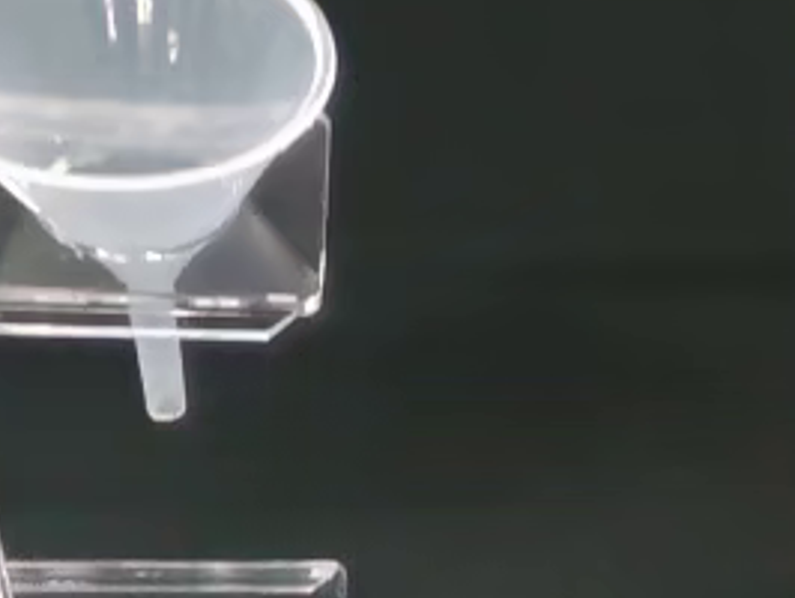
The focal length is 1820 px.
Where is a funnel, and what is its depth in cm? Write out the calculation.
Position in the image: (124, 70)
Opposite edges: (36, 216), (309, 1)
Apparent span = sqrt((309 - 36)^2 + (216 - 1)^2) = 347 px
Real span: about 7.5 cm
Distance = focal length * real span / apparent span = 1820 * 7.5 / 347 = 39.3 cm
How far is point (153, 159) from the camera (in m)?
0.416
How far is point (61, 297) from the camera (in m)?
0.397
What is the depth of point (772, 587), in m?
0.601
